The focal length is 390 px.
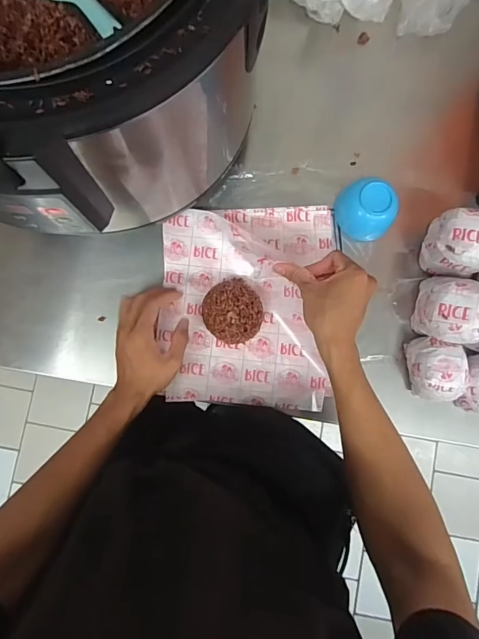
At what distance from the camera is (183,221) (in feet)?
1.89

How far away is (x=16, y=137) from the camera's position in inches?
10.74

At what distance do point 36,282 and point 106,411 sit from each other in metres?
0.25

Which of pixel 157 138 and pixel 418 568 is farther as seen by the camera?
pixel 157 138

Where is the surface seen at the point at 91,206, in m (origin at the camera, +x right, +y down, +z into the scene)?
(-0.149, -0.115, 0.393)

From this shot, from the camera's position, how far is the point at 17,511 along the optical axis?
362 millimetres

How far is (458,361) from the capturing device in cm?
53.1

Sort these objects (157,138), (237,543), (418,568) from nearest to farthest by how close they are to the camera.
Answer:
(418,568) → (237,543) → (157,138)

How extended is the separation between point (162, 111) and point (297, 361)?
0.36 metres

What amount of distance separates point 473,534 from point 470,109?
3.965 feet

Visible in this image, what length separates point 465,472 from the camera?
1.28 meters

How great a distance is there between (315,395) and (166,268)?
0.28 m

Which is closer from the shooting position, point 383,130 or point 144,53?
point 144,53

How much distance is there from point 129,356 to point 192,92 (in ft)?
0.99

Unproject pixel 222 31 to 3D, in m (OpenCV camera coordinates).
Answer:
(-0.013, -0.224, 0.301)

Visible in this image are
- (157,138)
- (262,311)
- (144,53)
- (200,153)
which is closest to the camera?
(144,53)

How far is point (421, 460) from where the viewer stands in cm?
132.0

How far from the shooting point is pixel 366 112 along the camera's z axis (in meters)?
0.66

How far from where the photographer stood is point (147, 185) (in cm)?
51.3

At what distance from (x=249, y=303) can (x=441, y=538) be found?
325mm

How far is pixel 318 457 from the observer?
1.435ft

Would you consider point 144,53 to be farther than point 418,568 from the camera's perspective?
No

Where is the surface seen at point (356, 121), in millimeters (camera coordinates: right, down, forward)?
(199, -340, 671)
